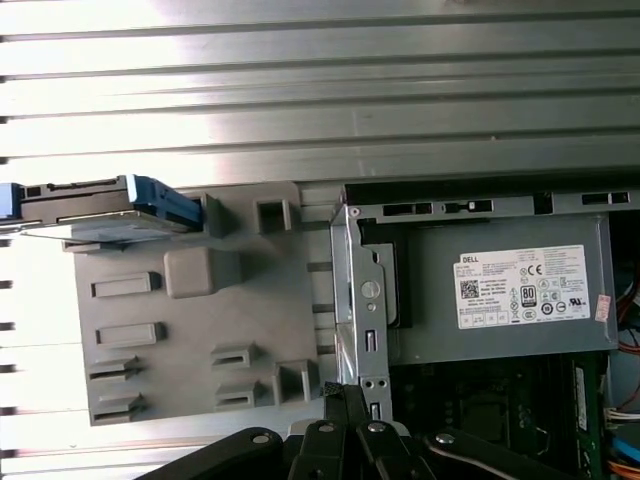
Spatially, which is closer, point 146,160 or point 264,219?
point 264,219

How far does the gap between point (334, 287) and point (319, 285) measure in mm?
16

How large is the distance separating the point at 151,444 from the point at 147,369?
7.3 centimetres

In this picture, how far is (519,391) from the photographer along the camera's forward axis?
36.0 centimetres

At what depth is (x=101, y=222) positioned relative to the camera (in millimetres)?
245

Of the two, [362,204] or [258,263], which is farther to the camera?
[258,263]

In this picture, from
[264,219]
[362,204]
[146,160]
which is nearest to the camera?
[362,204]

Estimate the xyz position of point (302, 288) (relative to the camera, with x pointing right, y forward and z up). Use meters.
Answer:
(-0.017, 0.375, -0.041)

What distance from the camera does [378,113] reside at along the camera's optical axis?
0.387 metres

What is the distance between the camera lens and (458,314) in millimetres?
223

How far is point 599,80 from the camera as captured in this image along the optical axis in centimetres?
39.3

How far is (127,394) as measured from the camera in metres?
0.365

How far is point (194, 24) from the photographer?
38.6 centimetres

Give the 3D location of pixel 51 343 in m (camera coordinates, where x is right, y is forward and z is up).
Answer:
(-0.256, 0.373, -0.094)

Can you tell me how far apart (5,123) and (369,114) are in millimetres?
354

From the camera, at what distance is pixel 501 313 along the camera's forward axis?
0.224 m

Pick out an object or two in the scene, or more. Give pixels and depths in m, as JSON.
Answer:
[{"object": "disk", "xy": [100, 206], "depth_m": 0.224}]

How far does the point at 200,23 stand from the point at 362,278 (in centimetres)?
32.7
